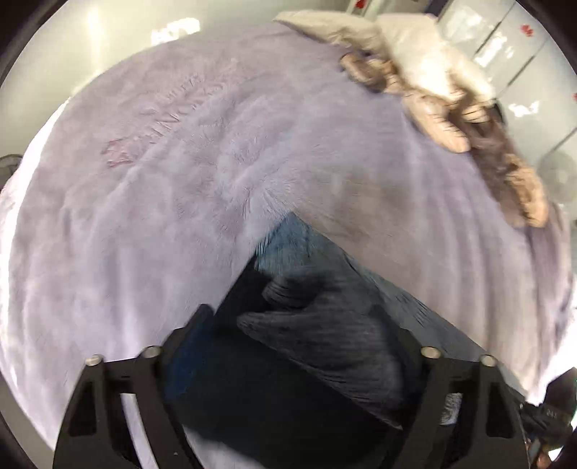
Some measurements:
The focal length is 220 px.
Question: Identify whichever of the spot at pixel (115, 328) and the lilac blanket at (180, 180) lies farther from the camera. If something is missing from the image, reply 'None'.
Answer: lilac blanket at (180, 180)

